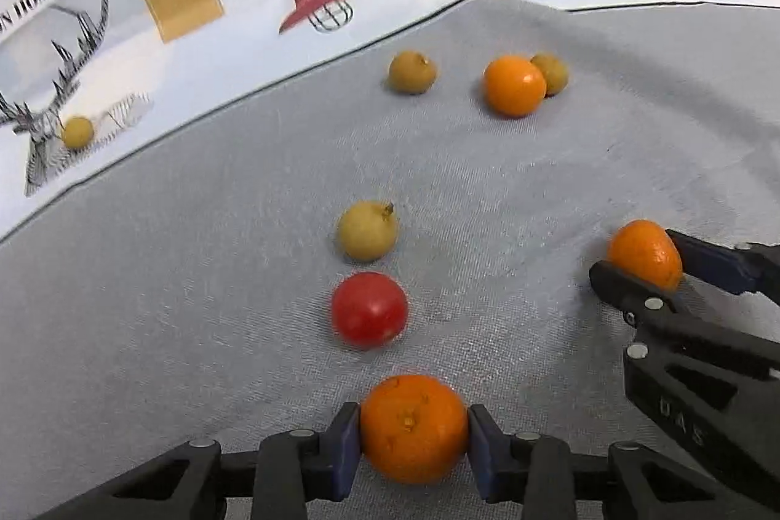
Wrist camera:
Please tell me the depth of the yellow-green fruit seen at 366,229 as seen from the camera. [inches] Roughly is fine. Looks like 8 in.
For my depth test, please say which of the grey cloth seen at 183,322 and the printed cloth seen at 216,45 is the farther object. That would be the printed cloth.
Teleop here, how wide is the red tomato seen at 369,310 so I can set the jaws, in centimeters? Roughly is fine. About 3 cm across.
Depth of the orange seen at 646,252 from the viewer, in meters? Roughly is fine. That's 0.17 m.
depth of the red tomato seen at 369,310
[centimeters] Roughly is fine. The red tomato seen at 369,310 sits about 17 cm away.
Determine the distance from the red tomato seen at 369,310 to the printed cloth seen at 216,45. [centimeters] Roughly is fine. The distance is about 27 cm.
